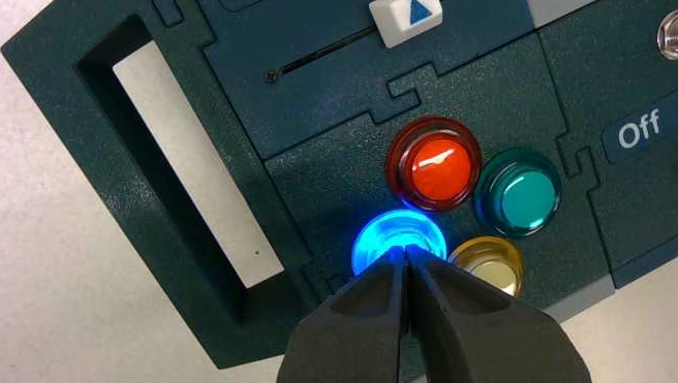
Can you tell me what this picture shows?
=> A dark gripper reaches toward a glowing blue button on a dark panel that also has red, green and yellow buttons, a white slider and a label reading "Off".
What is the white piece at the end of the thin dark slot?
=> A slider handle
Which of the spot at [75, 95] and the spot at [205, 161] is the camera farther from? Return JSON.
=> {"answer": "spot at [205, 161]"}
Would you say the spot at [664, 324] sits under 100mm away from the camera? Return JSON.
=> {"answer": false}
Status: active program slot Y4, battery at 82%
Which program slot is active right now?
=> Slot Y4
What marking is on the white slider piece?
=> It has a blue triangle on it.
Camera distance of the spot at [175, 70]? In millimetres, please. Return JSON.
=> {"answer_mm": 131}
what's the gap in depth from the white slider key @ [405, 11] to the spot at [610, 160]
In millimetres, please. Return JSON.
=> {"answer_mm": 36}
